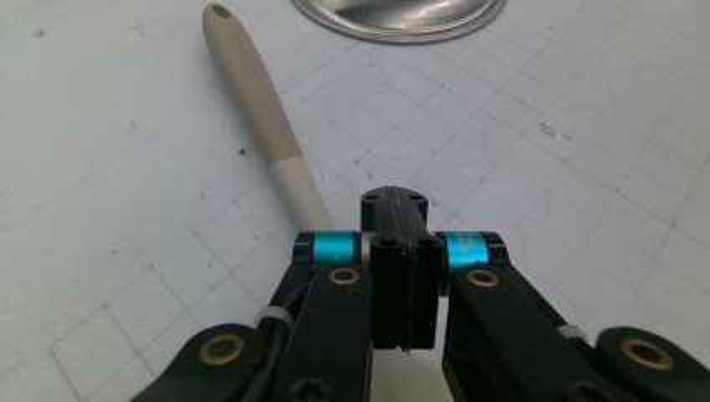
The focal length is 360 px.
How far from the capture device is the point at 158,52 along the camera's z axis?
19.8cm

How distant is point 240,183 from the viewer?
6.09 inches

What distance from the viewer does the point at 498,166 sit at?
161 millimetres

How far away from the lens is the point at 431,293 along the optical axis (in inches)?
2.92

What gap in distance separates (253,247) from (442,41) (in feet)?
0.51

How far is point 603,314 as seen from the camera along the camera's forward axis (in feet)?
0.42

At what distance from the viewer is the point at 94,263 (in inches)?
5.33

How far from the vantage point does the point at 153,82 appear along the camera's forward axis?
0.610ft

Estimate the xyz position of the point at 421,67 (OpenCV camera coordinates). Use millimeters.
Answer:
(36, -71, 195)

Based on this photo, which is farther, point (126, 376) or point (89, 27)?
point (89, 27)

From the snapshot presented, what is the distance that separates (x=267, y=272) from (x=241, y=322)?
0.064 ft

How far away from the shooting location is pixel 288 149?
6.10 inches

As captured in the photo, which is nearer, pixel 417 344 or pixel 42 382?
pixel 417 344

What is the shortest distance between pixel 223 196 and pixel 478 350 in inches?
4.78

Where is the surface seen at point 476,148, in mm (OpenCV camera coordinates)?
(57, -24, 167)

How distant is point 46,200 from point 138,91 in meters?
0.07

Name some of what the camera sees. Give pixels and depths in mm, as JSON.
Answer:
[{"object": "spatula", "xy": [255, 92], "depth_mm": 167}]

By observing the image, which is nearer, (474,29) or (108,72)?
(108,72)
